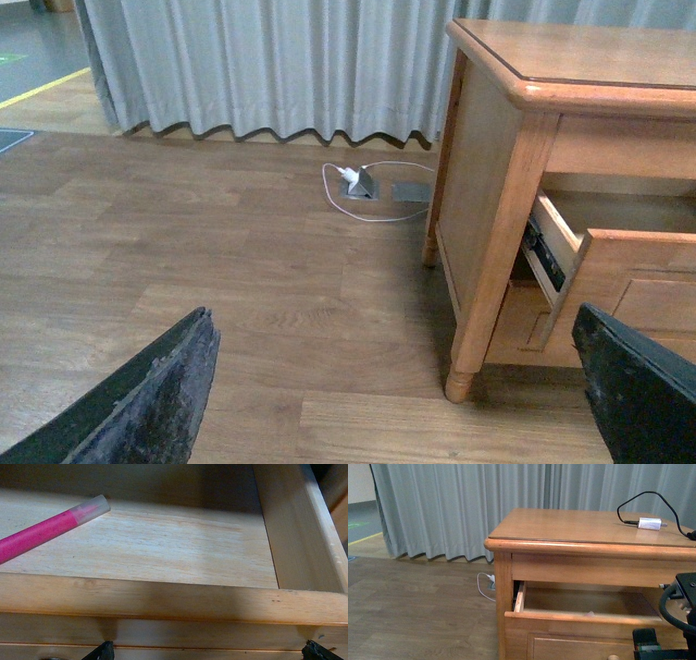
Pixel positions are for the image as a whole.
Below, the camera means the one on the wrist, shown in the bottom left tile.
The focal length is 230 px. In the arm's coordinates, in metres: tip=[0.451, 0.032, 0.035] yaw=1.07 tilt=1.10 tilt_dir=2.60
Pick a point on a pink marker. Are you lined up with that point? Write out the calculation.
Pink marker: at (47, 530)
Going straight down, the gripper lands at: (204, 645)
Error right in the picture ~ -0.125 m
Error up in the picture ~ 0.118 m
Picture right, in the arm's axes = (cos(yaw), sin(yaw)) = (cos(1.07), sin(1.07)) = (0.480, 0.877)
Picture up, in the arm's axes = (-sin(yaw), cos(yaw)) = (-0.877, 0.480)
Move = error right * picture right + error up * picture up = -0.125 * (0.480, 0.877) + 0.118 * (-0.877, 0.480) = (-0.163, -0.053) m
New position = tip + move = (0.451, 0.032) + (-0.163, -0.053) = (0.288, -0.021) m
Distance to move = sqrt((-0.163)**2 + (-0.053)**2) = 0.171 m
Lined up (within 0.02 m)? 0.171 >= 0.02, so no
